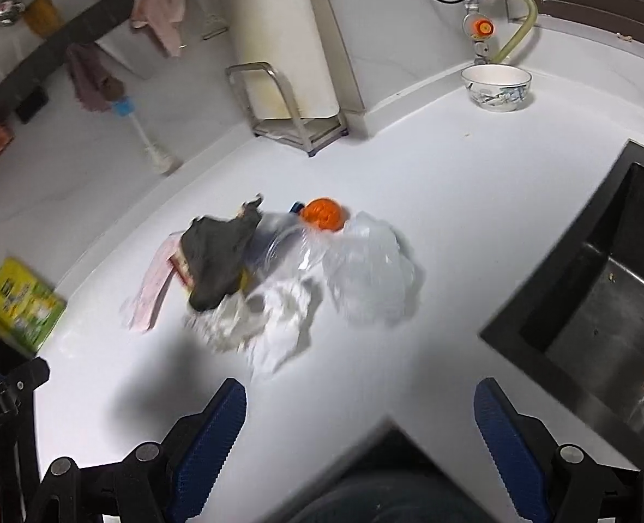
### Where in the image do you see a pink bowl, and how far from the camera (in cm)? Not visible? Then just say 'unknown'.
unknown

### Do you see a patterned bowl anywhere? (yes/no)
Yes

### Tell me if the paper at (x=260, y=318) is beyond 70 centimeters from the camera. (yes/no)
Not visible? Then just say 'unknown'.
No

